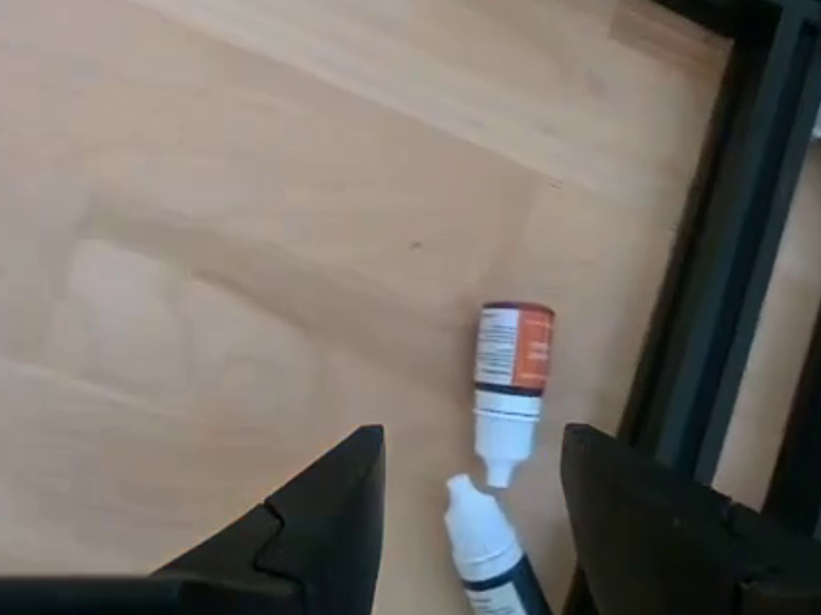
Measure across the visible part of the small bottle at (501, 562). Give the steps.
Actual size ≈ 1.8 cm
Edges: (463, 579), (523, 553)
Size in pixels = √((523 − 463)² + (579 − 553)²) = 65 px
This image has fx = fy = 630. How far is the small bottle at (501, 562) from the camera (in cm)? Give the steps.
Distance from the camera = focal length × actual size / size in pixels = 630 × 1.8 / 65 = 17.4 cm
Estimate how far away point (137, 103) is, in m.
0.16
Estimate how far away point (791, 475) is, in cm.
18.6
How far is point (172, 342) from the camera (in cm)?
15.8
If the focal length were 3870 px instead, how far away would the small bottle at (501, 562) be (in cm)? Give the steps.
Distance from the camera = focal length × actual size / size in pixels = 3870 × 1.8 / 65 = 107.2 cm
